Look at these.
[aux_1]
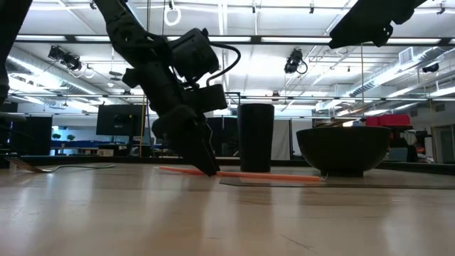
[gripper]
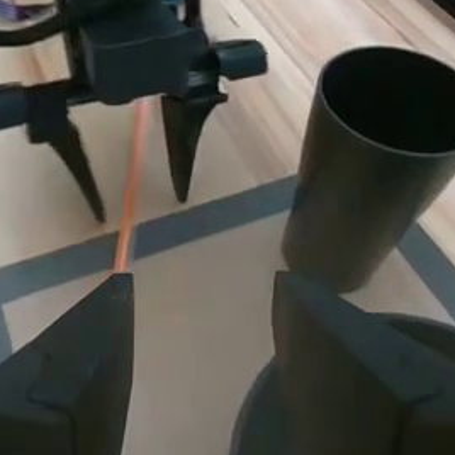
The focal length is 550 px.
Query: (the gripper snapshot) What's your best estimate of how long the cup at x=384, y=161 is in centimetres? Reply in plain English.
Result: Measured along its longest side, the cup at x=384, y=161 is about 14.0cm.
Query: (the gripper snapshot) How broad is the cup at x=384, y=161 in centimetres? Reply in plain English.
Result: The real-world width of the cup at x=384, y=161 is close to 6.9cm.
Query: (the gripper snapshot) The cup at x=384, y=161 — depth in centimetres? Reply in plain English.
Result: From the look of it, the cup at x=384, y=161 is 23.3cm from the camera.
